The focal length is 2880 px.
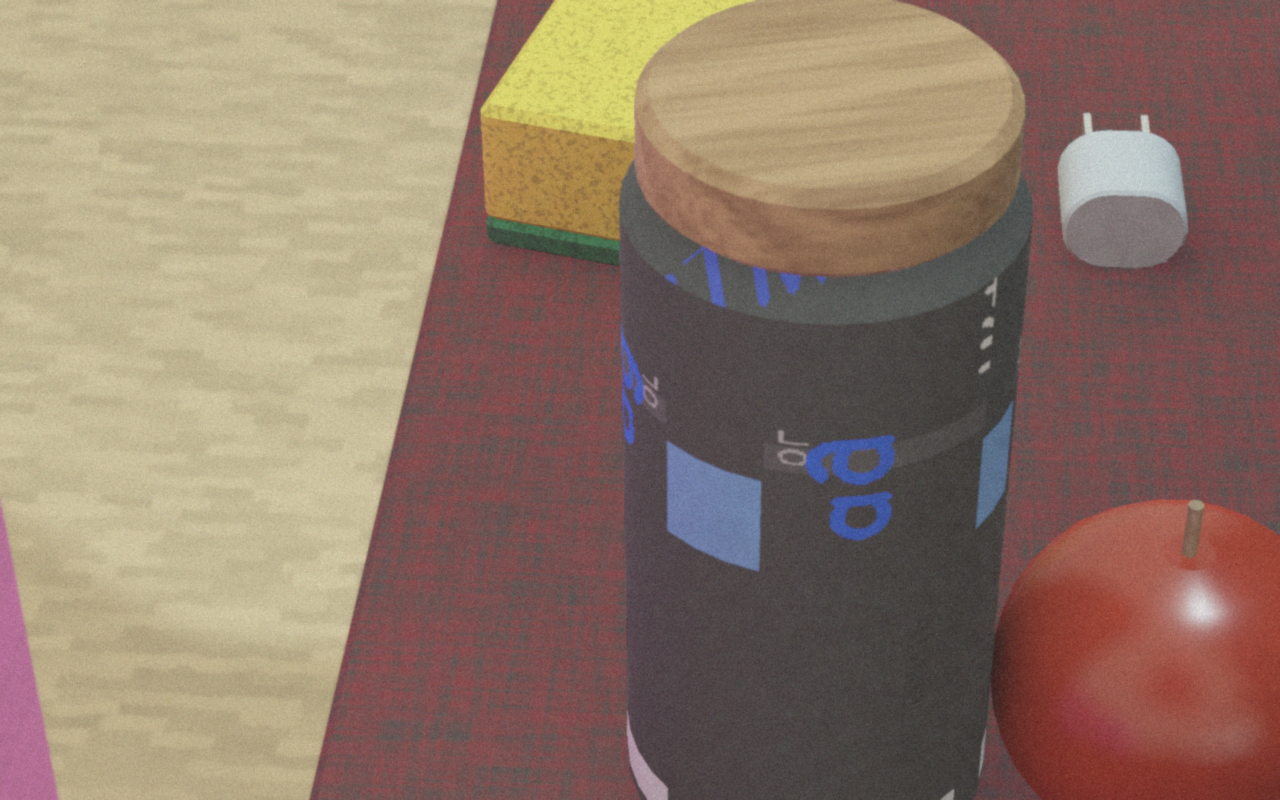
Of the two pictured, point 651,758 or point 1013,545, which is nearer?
point 651,758

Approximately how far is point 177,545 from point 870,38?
1.483m

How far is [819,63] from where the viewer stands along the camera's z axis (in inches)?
16.64

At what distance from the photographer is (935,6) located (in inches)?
27.93

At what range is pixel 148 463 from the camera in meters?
1.930

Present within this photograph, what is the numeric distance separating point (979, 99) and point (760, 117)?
32 millimetres

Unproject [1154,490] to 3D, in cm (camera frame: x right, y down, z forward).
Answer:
(10.1, 1.8, 56.5)

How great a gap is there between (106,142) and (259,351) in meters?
0.304

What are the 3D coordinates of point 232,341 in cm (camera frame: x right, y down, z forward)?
(-28.7, -4.1, 203.5)

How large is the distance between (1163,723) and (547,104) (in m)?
0.218

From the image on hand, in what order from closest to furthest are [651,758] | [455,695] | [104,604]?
[651,758], [455,695], [104,604]

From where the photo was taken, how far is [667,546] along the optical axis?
0.447 metres

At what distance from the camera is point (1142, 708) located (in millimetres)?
456

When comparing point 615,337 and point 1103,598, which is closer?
point 1103,598

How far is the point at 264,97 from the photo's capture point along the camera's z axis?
228.3 centimetres

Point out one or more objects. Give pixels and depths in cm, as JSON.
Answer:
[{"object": "jar", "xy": [818, 400], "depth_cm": 41.5}]

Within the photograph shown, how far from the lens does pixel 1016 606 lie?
0.479 meters

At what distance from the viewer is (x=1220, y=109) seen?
672mm
